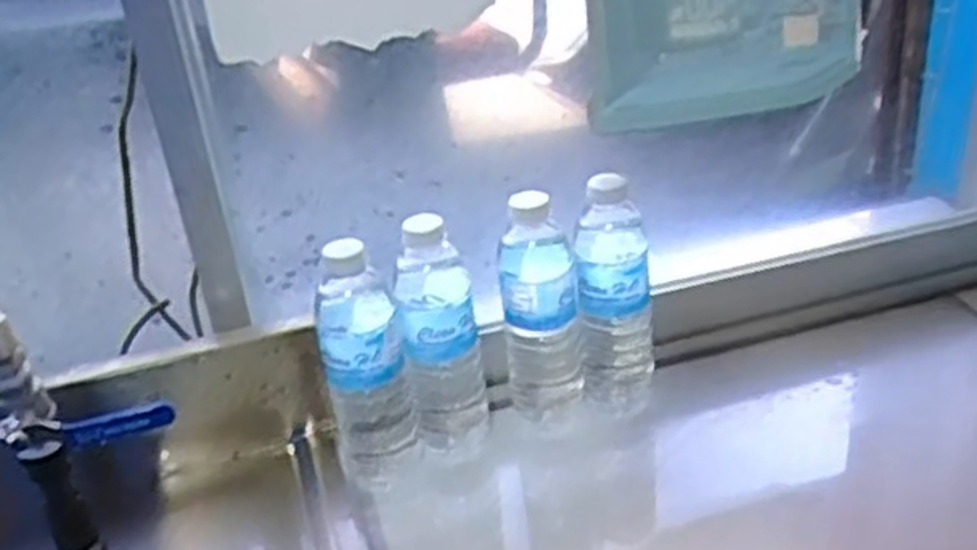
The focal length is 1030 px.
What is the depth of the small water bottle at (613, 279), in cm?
84.5
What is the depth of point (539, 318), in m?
0.800
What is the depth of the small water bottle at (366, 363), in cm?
78.5
